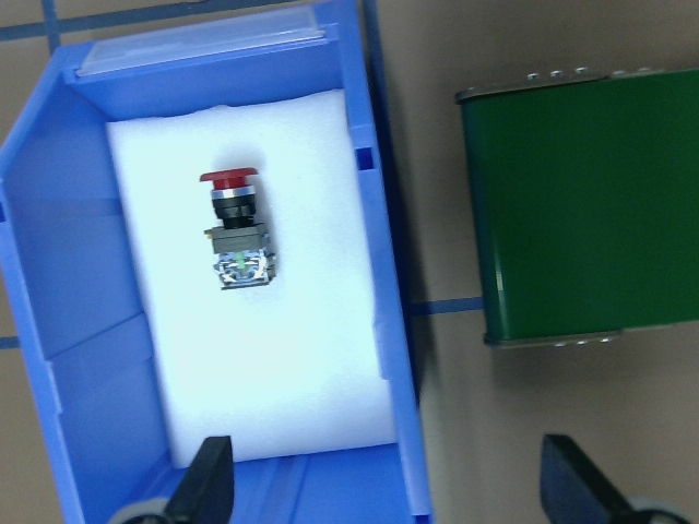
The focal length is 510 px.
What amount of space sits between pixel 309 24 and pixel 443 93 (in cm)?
11.2

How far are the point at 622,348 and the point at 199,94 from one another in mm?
359

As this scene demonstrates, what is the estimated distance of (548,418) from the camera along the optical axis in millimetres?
396

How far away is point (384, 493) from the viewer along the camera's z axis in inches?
12.56

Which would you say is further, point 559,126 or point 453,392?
point 453,392

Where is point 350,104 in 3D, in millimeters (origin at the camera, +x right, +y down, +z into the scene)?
(-1, -79, 251)

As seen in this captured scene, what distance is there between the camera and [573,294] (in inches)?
12.36

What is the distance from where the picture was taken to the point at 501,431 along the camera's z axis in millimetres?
399

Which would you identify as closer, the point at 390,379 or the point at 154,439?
the point at 390,379

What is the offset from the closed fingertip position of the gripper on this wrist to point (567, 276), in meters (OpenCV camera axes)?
(0.120, -0.050, 0.153)

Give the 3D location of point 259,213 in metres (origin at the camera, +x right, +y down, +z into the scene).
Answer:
(-0.065, -0.036, 0.357)

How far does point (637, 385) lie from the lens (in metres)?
0.389

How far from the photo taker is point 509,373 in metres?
0.392

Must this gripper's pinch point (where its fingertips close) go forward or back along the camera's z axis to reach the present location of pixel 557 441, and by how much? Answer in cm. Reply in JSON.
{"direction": "back", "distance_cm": 2.2}

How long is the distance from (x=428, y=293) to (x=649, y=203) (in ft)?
0.514

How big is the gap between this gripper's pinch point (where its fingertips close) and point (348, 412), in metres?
0.215

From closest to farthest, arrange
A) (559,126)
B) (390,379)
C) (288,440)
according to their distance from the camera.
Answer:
(390,379) → (559,126) → (288,440)

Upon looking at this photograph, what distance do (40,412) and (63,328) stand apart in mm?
46

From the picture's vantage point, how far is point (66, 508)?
0.278 meters

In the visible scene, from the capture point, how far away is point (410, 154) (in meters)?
0.373

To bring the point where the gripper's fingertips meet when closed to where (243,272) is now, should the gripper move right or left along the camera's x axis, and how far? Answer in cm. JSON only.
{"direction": "left", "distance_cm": 8.5}

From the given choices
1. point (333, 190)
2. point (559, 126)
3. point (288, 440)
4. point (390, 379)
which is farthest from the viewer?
point (288, 440)

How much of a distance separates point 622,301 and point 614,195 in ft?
0.215

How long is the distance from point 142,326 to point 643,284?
33.6 cm

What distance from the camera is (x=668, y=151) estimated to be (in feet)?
0.985

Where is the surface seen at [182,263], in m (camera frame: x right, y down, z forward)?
(-0.122, 0.000, 0.365)

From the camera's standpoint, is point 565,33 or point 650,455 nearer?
point 565,33
